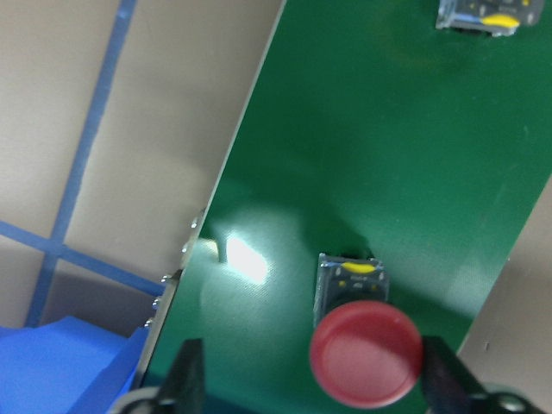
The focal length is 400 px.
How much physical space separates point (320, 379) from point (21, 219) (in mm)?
239

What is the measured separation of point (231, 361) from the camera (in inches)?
8.54

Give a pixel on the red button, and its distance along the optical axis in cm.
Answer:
[366,354], 14.9 cm

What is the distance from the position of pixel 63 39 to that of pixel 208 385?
23.2 centimetres

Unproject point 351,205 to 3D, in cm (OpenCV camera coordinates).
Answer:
(3.7, -0.1, 20.2)

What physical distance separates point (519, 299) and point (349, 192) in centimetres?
16.8

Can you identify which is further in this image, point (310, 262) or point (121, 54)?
point (121, 54)

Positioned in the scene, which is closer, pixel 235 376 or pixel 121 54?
pixel 235 376

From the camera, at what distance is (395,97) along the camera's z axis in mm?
192

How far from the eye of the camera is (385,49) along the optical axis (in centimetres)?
18.9

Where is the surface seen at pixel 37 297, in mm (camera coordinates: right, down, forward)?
(-174, 64, 288)

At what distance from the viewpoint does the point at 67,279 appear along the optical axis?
285 mm

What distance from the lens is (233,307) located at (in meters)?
0.212

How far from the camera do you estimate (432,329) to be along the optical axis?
20.8 cm

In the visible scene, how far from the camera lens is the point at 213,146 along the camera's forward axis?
0.265 metres

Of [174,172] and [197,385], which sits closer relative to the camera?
[197,385]

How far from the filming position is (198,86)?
0.849 feet

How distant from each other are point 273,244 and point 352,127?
2.78 inches
